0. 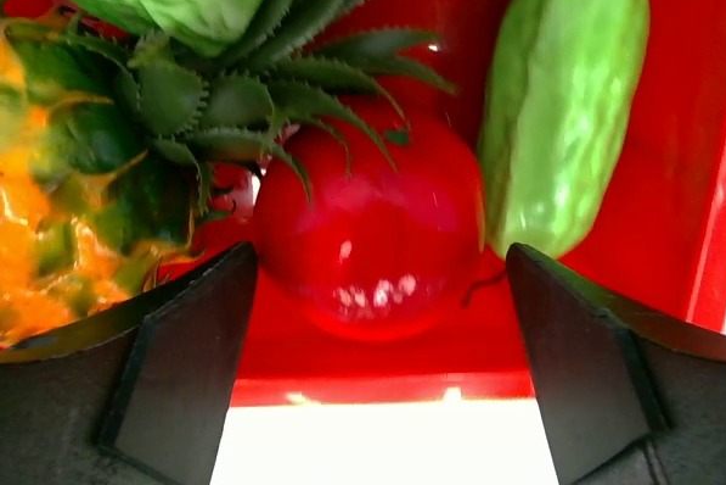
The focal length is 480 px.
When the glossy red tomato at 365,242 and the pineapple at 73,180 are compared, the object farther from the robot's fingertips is the pineapple.
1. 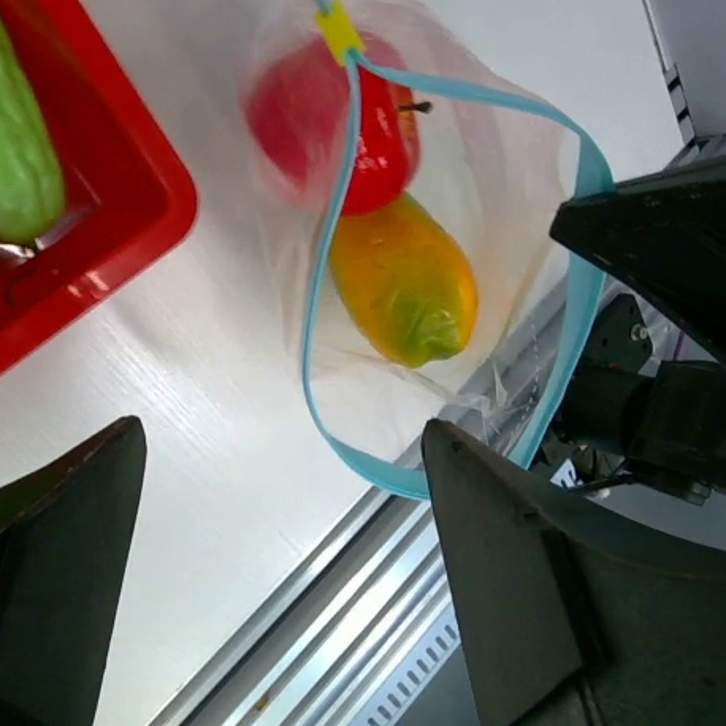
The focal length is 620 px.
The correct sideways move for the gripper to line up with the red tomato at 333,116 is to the right.
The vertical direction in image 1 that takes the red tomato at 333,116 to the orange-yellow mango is down.
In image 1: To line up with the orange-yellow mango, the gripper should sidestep right.
